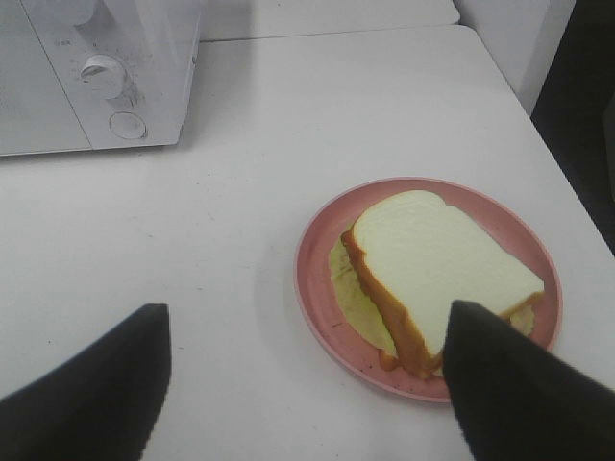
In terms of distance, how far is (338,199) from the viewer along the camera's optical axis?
1.440 ft

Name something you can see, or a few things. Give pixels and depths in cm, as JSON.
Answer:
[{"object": "round pink plate", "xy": [322, 241], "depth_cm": 42.5}, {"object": "sandwich", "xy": [437, 274], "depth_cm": 35.6}]

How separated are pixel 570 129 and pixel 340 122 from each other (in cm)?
126.4

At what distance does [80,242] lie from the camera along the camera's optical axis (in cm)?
45.9

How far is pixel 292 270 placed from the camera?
42.9 centimetres

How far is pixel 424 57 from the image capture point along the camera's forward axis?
650mm

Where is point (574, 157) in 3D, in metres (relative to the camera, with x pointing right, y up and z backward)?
(0.800, 0.165, -1.454)

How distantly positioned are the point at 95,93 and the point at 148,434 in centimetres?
41.3

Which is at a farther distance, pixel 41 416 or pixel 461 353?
pixel 461 353

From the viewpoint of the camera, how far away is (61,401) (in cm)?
7.4

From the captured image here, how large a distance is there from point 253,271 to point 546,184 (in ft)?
0.999

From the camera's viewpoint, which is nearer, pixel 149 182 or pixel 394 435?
pixel 394 435

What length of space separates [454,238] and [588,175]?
49.07 inches

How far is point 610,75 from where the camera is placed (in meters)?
1.720

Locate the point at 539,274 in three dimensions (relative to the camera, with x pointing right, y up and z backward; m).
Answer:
(0.185, -0.050, -0.386)

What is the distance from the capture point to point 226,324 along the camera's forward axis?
396mm

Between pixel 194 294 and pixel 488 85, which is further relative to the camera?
pixel 488 85

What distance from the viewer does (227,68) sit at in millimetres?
649
